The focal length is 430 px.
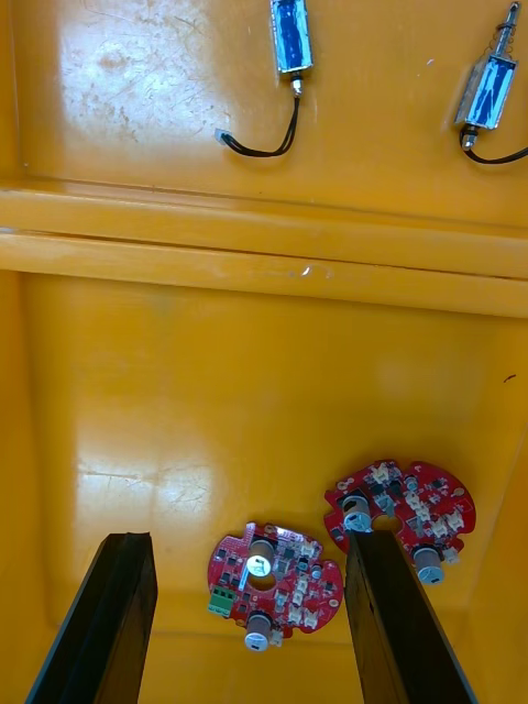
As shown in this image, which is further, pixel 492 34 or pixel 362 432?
pixel 362 432

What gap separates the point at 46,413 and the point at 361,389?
190 mm

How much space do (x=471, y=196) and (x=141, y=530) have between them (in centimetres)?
28.5

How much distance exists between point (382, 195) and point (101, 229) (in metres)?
0.141

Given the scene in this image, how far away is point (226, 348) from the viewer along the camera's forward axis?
0.814ft

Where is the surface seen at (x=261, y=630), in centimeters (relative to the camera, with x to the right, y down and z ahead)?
(0.5, 19.5, 28.9)

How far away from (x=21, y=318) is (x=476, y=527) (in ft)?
1.026

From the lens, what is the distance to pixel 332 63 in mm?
204

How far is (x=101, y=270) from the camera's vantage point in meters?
0.171

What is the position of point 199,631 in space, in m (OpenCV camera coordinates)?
(-0.040, 0.216, 0.318)

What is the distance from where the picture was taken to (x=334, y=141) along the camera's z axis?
0.704 ft

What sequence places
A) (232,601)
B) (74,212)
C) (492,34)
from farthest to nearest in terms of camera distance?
(232,601), (492,34), (74,212)

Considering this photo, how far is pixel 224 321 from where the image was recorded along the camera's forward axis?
9.57 inches

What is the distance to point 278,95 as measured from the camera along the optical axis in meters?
0.209

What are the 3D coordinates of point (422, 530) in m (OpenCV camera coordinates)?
(0.107, 0.120, 0.271)

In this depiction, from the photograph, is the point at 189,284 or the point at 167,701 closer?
the point at 189,284

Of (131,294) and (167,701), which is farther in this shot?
(167,701)

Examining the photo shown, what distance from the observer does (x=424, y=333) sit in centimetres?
24.4

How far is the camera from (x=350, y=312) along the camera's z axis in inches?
9.48

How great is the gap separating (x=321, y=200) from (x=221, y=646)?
31.9cm

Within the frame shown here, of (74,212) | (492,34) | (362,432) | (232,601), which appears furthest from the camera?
(232,601)

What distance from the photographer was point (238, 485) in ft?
0.908

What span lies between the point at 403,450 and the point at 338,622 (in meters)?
0.143
